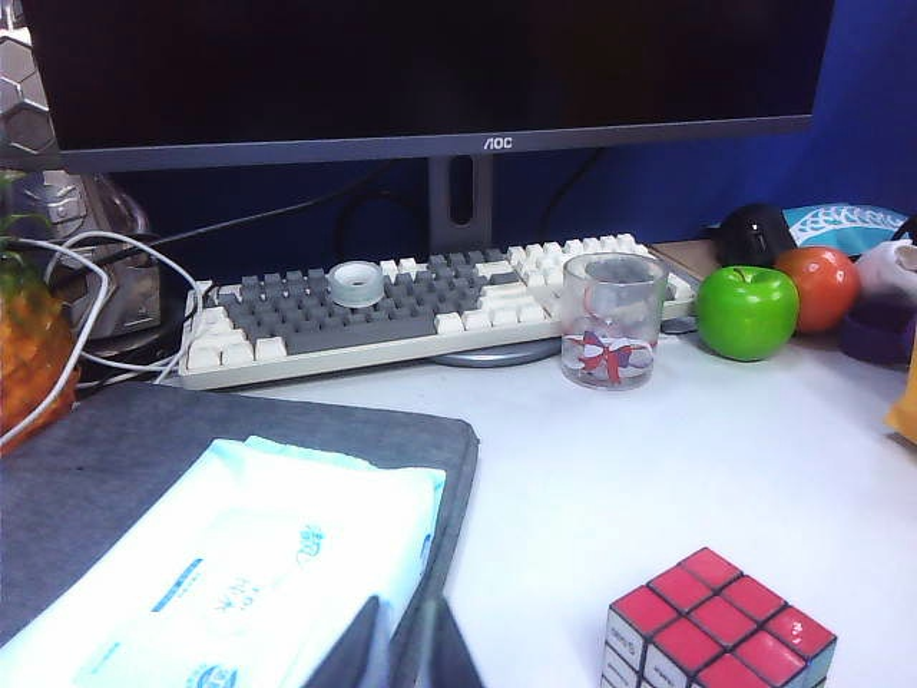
fingertips to the wipes pack @ (x=271, y=575) along approach axis = 4.2 inches
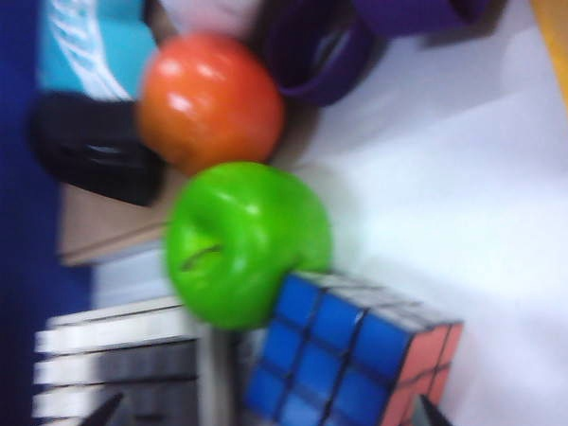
fingertips to the orange fruit along approach axis = 5.6 inches
